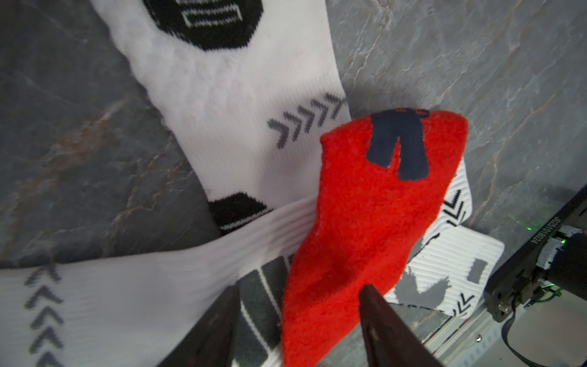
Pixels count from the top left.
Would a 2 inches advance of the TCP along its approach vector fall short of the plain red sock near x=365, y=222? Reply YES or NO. NO
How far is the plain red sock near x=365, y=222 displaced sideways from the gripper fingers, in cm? 3.2 centimeters to the right, more or less.
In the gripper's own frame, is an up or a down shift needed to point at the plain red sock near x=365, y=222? Move up.
